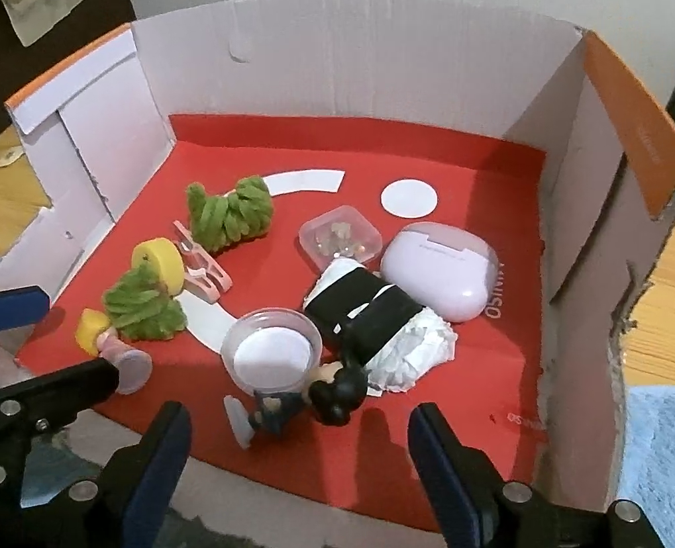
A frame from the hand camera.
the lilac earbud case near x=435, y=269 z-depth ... 16.8 cm
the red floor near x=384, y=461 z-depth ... 13.8 cm
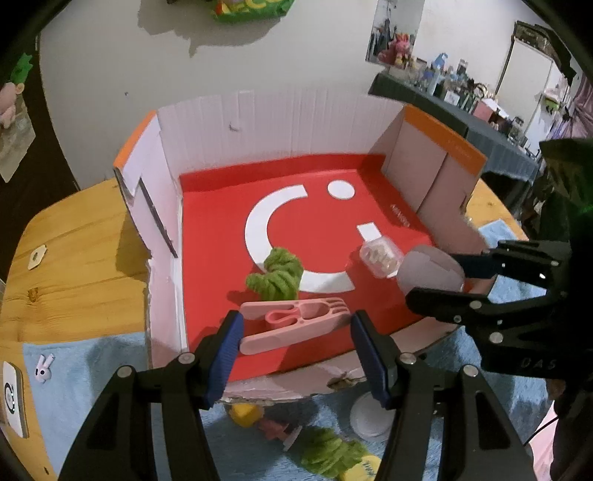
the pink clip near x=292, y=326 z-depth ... 11.2 cm
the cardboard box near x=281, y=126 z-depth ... 21.0 cm
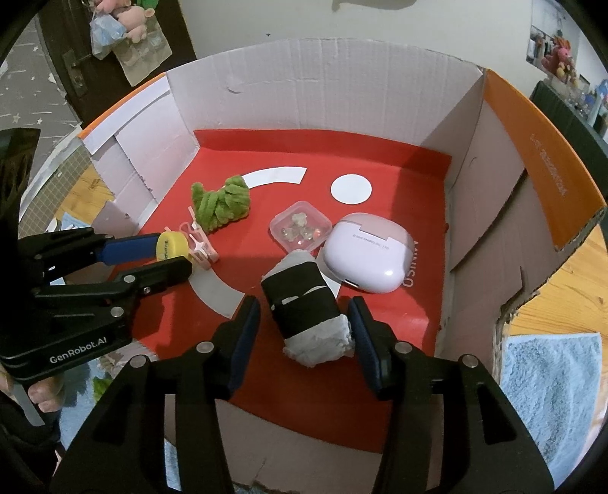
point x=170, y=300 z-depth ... 14.5 cm
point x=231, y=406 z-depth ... 10.5 cm
